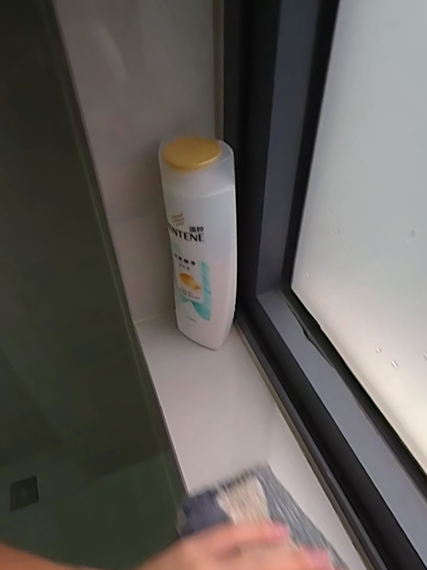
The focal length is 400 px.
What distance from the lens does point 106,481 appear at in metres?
1.61

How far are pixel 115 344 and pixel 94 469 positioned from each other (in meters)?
0.71

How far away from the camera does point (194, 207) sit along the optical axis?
11.72 inches

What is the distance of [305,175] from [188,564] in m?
0.29

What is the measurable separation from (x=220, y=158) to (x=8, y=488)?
1739 millimetres

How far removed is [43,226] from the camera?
2.487 ft

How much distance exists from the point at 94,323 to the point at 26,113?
0.77m

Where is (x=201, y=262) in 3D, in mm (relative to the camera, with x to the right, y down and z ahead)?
(-10, -19, 338)

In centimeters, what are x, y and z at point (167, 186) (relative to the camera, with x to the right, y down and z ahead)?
(-3.5, -7.4, 29.6)

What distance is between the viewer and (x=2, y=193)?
63.8 centimetres

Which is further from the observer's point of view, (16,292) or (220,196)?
(16,292)

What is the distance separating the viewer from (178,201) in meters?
0.30

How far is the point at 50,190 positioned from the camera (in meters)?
0.64

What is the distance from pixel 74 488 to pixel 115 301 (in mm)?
967

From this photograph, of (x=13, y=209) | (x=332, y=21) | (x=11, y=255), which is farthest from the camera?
(x=11, y=255)

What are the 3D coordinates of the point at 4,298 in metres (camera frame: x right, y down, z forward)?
(-0.493, 0.033, 0.935)

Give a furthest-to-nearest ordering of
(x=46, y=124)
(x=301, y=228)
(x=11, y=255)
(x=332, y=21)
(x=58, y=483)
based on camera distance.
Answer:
(x=58, y=483), (x=11, y=255), (x=46, y=124), (x=301, y=228), (x=332, y=21)

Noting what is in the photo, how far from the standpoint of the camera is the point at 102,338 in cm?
115.9

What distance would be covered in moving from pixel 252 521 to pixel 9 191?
1.930 feet

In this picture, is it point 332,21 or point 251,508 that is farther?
point 251,508

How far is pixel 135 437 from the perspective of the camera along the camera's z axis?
158.4 cm

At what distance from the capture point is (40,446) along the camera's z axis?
1.55m

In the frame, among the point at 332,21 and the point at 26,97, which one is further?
the point at 26,97
